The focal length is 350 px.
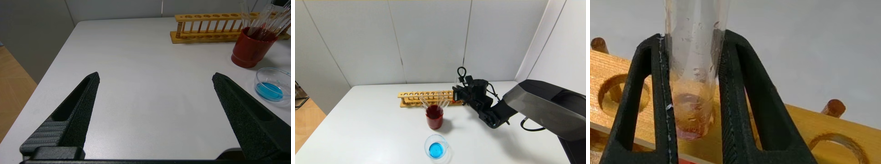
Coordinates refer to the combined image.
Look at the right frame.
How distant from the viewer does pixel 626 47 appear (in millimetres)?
263

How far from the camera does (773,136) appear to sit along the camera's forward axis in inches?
4.05

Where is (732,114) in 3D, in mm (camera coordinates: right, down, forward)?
(-1, 9, 103)

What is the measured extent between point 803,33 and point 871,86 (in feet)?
0.204

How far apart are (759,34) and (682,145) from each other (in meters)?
0.166

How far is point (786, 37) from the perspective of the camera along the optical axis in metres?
0.287

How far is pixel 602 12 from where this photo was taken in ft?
0.921

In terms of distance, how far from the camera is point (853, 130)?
0.492ft

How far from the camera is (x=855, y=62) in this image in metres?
0.281

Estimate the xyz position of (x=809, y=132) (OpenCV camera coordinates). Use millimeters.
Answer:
(28, 20, 147)

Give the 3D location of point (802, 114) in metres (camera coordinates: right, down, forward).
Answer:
(0.026, 0.013, 0.151)

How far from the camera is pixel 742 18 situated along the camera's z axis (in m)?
0.292

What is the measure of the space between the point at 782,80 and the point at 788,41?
0.038m

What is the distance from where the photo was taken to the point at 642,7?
0.288 m

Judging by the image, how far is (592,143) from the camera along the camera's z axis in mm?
208

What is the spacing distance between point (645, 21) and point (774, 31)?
10.6 cm
